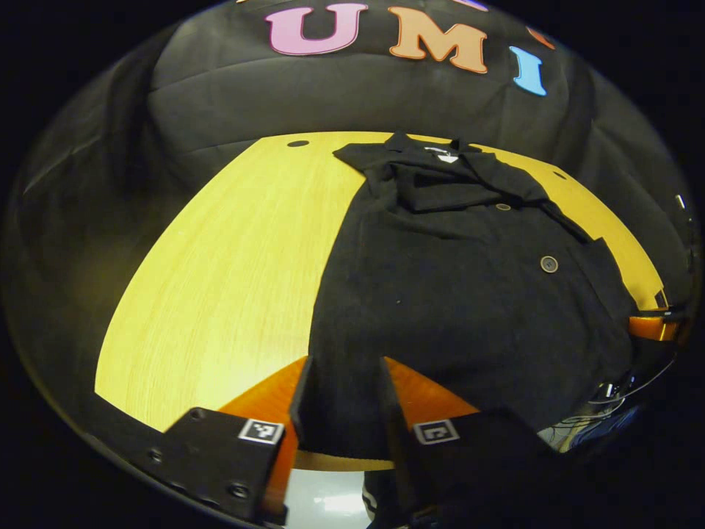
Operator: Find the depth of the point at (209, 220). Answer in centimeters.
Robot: 23.6 centimeters
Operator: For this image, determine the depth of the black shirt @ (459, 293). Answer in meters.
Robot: 0.164 meters
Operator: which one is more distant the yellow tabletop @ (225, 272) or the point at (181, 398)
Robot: the yellow tabletop @ (225, 272)
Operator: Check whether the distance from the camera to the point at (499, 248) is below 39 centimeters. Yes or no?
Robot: yes
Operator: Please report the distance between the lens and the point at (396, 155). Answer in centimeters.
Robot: 35.4 centimeters
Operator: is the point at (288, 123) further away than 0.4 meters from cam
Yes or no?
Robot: yes
